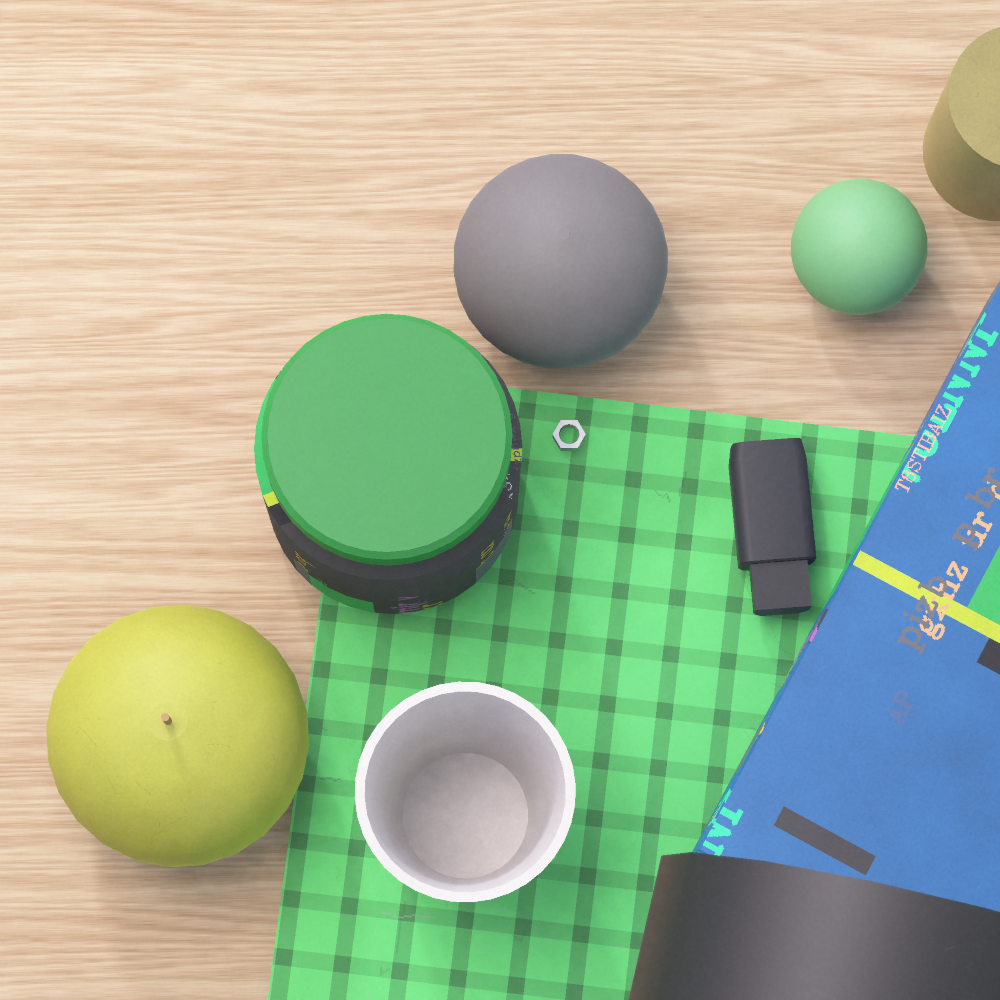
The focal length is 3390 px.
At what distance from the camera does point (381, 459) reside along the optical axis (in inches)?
40.90

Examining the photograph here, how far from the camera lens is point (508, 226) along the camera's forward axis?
1086 millimetres

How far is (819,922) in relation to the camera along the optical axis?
1.522 feet

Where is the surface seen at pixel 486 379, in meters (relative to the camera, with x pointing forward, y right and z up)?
(1.044, -0.004, 0.037)

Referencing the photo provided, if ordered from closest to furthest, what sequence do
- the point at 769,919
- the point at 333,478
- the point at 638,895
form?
the point at 769,919 < the point at 333,478 < the point at 638,895

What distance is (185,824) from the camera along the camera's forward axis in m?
1.050

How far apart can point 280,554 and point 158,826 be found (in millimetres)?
121

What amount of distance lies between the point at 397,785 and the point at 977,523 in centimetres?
20.4

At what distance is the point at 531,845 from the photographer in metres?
1.078

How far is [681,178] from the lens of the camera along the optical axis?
1.158m

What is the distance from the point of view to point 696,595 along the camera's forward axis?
1.129 meters

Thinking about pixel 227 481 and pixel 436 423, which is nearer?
pixel 436 423

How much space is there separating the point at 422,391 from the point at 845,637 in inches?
6.11

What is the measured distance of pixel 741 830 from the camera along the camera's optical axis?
3.462ft

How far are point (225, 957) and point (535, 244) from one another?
0.833ft

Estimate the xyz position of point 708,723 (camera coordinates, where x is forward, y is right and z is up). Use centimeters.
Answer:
(112.1, 6.9, -7.4)

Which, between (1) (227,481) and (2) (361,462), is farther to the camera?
(1) (227,481)
